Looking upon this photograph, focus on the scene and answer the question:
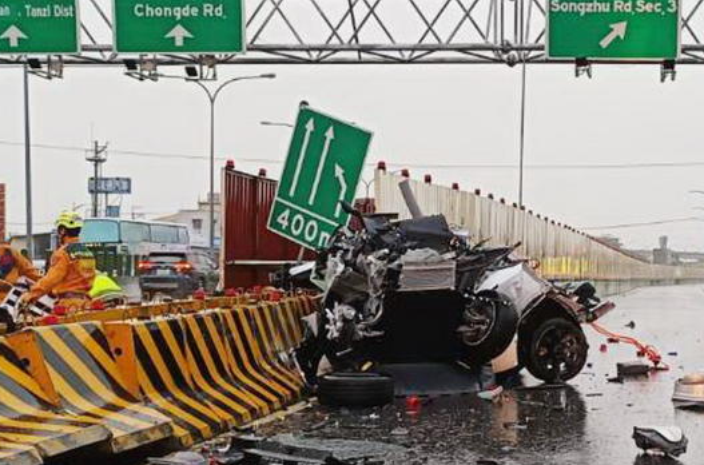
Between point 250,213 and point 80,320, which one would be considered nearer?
point 80,320

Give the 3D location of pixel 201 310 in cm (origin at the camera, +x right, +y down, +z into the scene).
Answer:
(-152, 79, 1266)

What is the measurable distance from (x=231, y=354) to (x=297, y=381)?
1392mm

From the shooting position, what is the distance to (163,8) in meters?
25.7

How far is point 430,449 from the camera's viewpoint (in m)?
9.52

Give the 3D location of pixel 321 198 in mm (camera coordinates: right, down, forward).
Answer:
(-399, -440, 16372)

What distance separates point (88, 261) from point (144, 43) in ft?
45.5

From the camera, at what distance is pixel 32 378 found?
868 cm

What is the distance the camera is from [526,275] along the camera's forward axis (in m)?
14.6

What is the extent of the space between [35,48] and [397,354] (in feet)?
48.6

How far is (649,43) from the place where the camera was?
86.4 ft

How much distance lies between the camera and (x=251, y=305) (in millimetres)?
13693

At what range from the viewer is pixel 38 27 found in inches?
1004

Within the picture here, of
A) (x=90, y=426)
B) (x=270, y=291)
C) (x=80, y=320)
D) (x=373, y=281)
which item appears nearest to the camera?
(x=90, y=426)

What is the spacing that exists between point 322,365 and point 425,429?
4.29 metres

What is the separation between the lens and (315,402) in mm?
12754

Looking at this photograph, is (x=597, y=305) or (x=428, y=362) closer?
(x=428, y=362)

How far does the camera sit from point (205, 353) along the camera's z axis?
452 inches

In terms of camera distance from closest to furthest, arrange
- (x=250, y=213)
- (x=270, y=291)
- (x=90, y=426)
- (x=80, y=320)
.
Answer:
(x=90, y=426) → (x=80, y=320) → (x=270, y=291) → (x=250, y=213)

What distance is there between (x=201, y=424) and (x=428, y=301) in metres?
3.78

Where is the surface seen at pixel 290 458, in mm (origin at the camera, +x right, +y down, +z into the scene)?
(-407, 1495, 8361)

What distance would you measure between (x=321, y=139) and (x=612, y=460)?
785cm

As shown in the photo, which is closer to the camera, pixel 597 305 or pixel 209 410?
pixel 209 410
